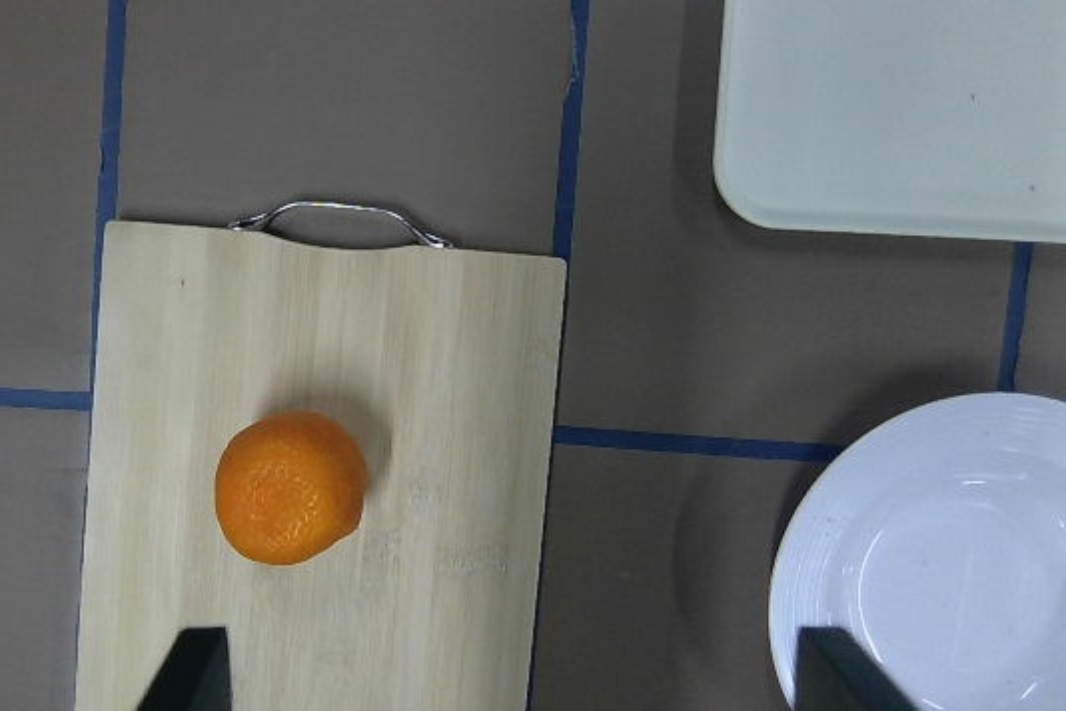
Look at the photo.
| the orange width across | 2.9 inches |
